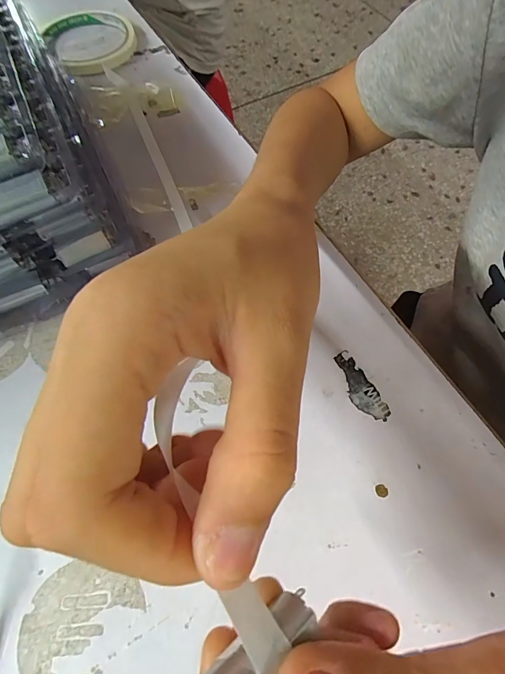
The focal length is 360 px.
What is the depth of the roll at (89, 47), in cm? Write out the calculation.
Edge pixels: (43, 39), (137, 39)
True size ≈ 9.1 cm
Apparent size = 137 - 43 = 94 px
Distance = focal length * true size / apparent size = 360 * 9.1 / 94 = 34.9 cm
